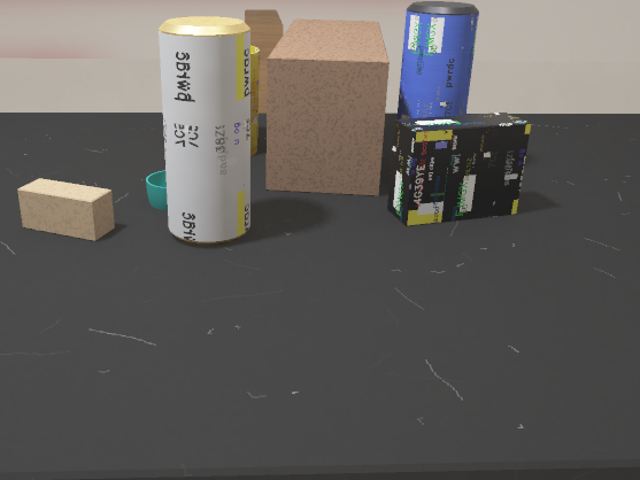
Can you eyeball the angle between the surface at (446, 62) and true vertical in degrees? 0 deg
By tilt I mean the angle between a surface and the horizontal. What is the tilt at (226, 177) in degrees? 90 deg
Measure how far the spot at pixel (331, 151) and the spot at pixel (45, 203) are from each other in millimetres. 203 mm
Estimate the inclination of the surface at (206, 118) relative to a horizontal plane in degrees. 90 deg
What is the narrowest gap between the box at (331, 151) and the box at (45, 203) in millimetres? 123 mm
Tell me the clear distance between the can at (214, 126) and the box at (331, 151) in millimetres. 56 mm
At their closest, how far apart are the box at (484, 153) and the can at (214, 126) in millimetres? 102 mm
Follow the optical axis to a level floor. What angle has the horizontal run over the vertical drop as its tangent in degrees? 65 deg
